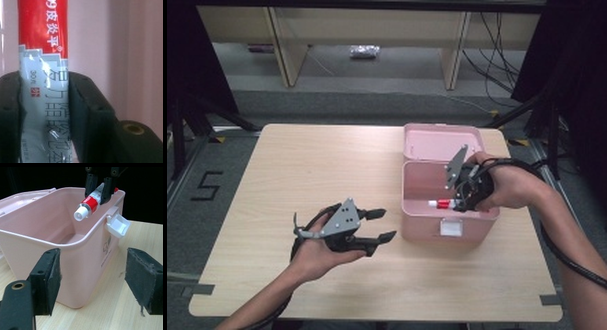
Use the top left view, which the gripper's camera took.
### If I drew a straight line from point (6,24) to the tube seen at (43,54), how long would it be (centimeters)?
16.4 centimeters

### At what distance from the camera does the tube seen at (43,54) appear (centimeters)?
7.7 centimeters

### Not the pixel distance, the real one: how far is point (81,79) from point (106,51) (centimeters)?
18.1 centimeters

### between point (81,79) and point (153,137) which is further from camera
point (81,79)

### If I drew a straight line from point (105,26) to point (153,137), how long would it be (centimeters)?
20.6 centimeters

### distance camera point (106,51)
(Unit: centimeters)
26.6 centimeters

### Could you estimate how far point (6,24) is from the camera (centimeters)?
22.2 centimeters

